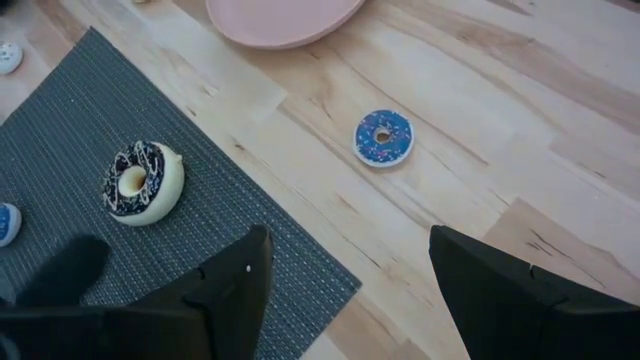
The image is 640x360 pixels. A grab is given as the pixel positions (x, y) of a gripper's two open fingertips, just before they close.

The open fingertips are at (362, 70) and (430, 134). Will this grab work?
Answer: No

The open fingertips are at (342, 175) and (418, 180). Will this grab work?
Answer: No

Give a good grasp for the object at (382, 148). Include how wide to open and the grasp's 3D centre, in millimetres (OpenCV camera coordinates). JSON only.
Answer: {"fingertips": [[343, 151], [425, 132]], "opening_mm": 69, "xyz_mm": [52, -34, 273]}

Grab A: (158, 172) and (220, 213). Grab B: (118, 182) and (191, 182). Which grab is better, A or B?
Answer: B

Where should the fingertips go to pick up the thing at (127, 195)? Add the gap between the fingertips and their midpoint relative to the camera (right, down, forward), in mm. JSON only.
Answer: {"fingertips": [[133, 230], [171, 145]], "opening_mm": 90, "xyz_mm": [-167, 4, 319]}

